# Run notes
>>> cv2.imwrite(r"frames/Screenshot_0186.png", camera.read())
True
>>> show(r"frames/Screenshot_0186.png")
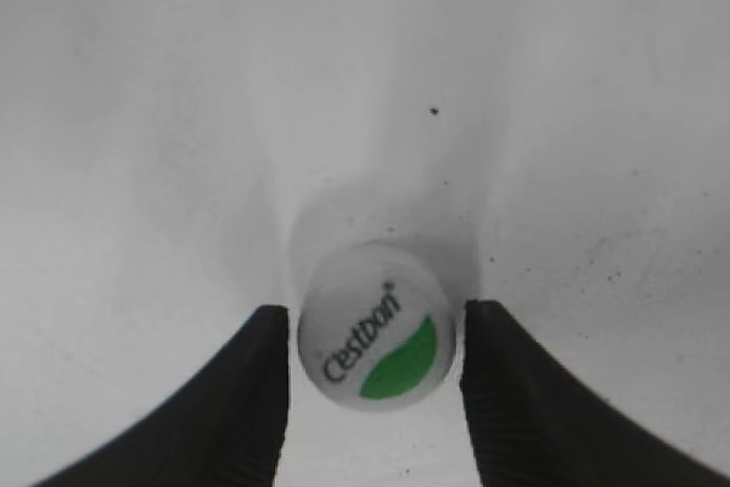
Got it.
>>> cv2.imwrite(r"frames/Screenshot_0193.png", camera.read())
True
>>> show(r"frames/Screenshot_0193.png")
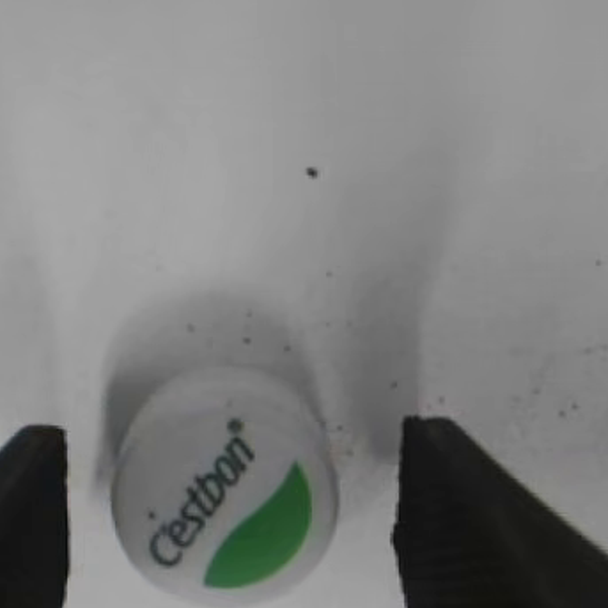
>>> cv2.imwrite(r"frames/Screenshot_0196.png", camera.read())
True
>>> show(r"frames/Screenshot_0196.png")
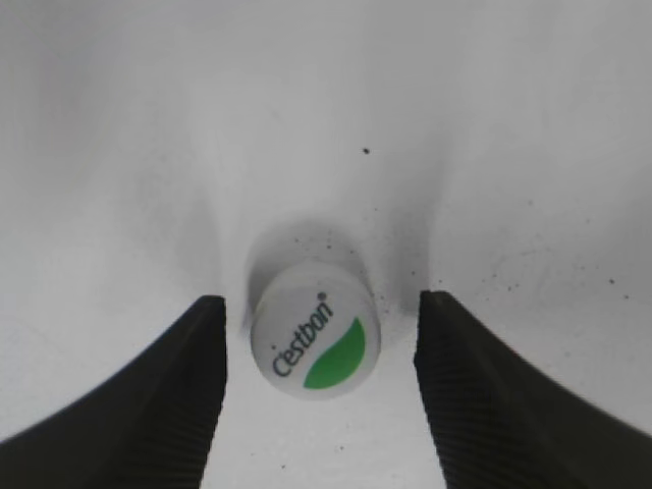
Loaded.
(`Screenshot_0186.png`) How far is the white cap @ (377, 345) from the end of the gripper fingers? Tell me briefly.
The distance separating the white cap @ (377, 345) from the fingertips is 1.2 cm.
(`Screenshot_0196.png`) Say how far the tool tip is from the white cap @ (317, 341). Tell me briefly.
From the end effector fingertips to the white cap @ (317, 341) it is 0.9 cm.
